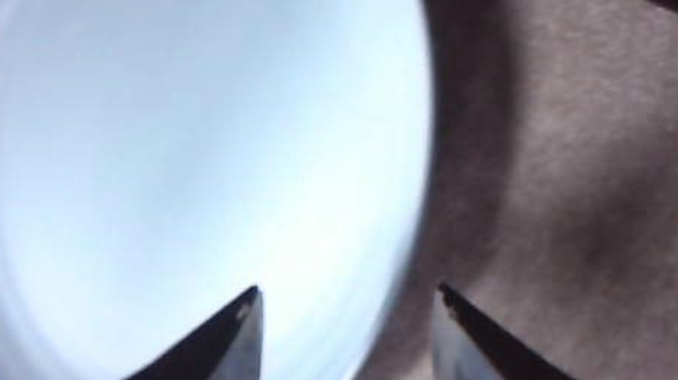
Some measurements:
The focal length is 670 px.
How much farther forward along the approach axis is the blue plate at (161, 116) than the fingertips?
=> Roughly 0.083 m
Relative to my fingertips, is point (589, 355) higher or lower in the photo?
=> Lower
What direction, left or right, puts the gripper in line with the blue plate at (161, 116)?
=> Left
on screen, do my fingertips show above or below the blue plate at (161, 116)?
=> Below
